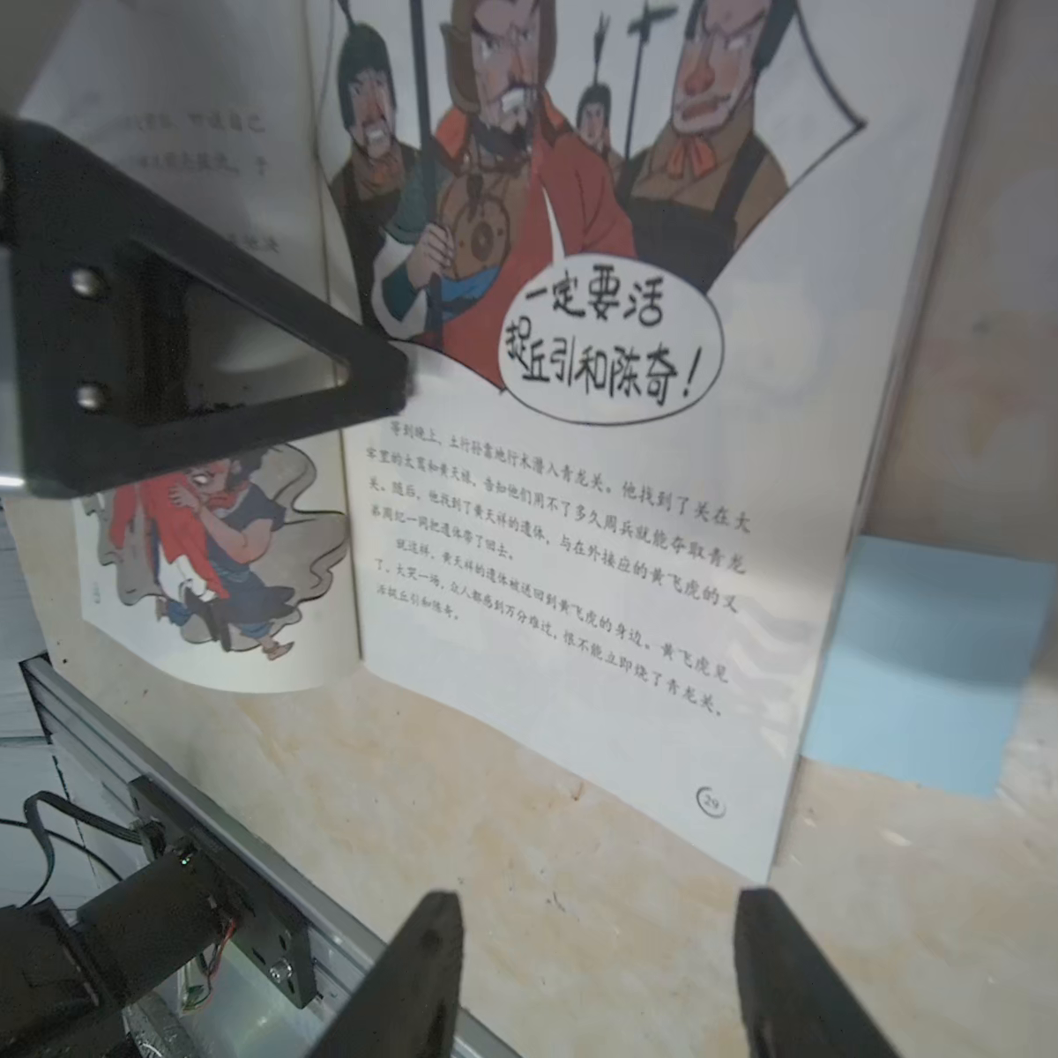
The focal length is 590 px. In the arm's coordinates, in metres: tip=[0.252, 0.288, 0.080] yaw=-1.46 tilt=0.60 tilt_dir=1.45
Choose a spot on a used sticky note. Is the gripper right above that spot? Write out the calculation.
Used sticky note: pixel (933, 659)
Spot straight below the gripper: (747, 695)
Gap right in the picture ~ 0.036 m
Gap up in the picture ~ 0.019 m
Picture right, in the arm's axes = (cos(yaw), sin(yaw)) = (cos(-1.46), sin(-1.46)) = (0.111, -0.994)
Picture up, in the arm's axes = (-sin(yaw), cos(yaw)) = (0.994, 0.111)
Move = gap right * picture right + gap up * picture up = 0.036 * (0.111, -0.994) + 0.019 * (0.994, 0.111) = (0.023, -0.034) m
Target = tip + move = (0.252, 0.288) + (0.023, -0.034) = (0.275, 0.254) m
Distance to move = sqrt(0.023**2 + (-0.034)**2) = 0.041 m
Lined up (within 0.02 m)? 0.041 >= 0.02, so no
